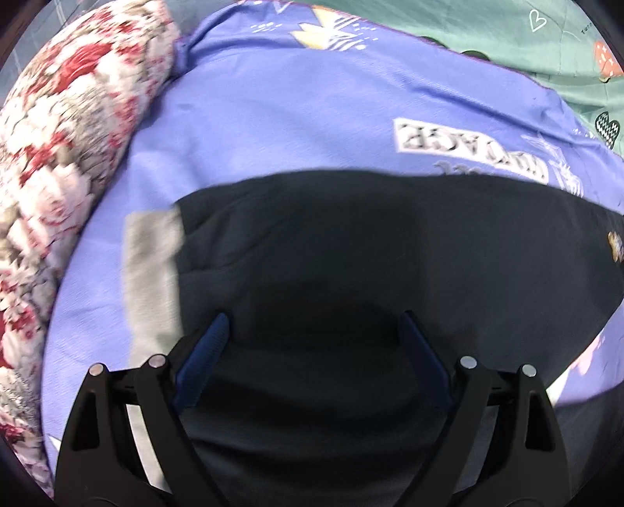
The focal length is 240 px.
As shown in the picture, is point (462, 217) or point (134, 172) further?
point (134, 172)

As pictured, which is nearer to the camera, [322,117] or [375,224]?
[375,224]

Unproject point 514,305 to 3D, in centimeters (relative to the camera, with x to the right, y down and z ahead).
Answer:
(12.1, 3.4, 10.2)

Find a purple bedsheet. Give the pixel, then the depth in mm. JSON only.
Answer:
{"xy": [293, 109], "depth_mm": 175}

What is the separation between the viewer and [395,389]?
96mm

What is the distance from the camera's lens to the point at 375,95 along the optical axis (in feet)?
0.578

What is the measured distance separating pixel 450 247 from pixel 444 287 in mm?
22

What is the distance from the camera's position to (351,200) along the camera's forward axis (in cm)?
12.0

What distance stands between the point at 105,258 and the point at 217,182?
118 millimetres

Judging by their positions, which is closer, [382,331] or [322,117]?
[382,331]

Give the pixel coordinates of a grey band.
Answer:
(152, 273)

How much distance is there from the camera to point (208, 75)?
214 mm

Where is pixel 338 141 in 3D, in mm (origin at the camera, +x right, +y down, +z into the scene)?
(19, -79, 163)

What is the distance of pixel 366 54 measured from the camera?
203mm

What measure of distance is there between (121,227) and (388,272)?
0.203m

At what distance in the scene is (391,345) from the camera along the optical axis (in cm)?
10.5

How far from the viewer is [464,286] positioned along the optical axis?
0.111 m

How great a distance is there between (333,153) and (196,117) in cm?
14.2

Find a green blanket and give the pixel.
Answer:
[546,42]

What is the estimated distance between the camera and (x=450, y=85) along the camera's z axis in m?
0.193
